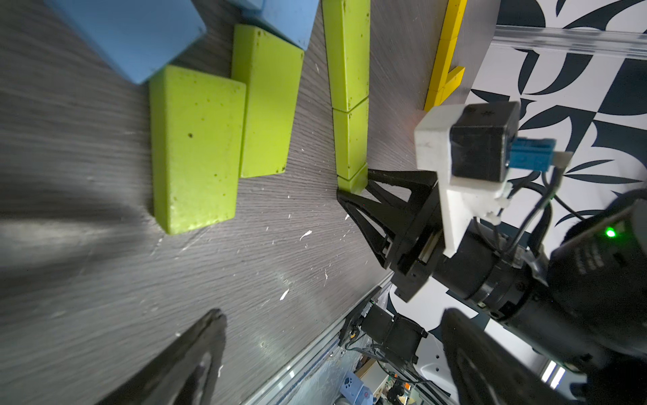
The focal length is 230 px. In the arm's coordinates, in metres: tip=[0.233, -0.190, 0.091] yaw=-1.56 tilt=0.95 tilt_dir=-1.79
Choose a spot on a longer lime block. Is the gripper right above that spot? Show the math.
Longer lime block: at (196, 102)
Spot straight below the gripper: (223, 238)
Offset right in the picture ≈ 0.003 m
Offset up in the picture ≈ 0.074 m
Picture right, in the arm's axes = (cos(yaw), sin(yaw)) = (cos(-1.56), sin(-1.56)) = (0.011, -1.000)
Picture up, in the arm's axes = (-sin(yaw), cos(yaw)) = (1.000, 0.011)
Move = offset right * picture right + offset up * picture up = 0.003 * (0.011, -1.000) + 0.074 * (1.000, 0.011) = (0.074, -0.002) m
Target = tip + move = (0.233, -0.190) + (0.074, -0.002) = (0.307, -0.192) m
Length of the move = sqrt(0.074^2 + (-0.002)^2) = 0.074 m
Lined up (within 0.02 m)? 0.074 >= 0.02, so no
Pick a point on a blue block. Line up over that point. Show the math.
Blue block: at (138, 32)
Spot straight below the gripper: (223, 238)
Offset right in the picture ≈ -0.007 m
Offset up in the picture ≈ 0.094 m
Picture right, in the arm's axes = (cos(yaw), sin(yaw)) = (cos(-1.56), sin(-1.56)) = (0.011, -1.000)
Picture up, in the arm's axes = (-sin(yaw), cos(yaw)) = (1.000, 0.011)
Move = offset right * picture right + offset up * picture up = -0.007 * (0.011, -1.000) + 0.094 * (1.000, 0.011) = (0.094, 0.008) m
Target = tip + move = (0.233, -0.190) + (0.094, 0.008) = (0.327, -0.182) m
Length of the move = sqrt(0.094^2 + 0.008^2) = 0.094 m
Lined up before the move (within 0.02 m)? 0.094 >= 0.02, so no
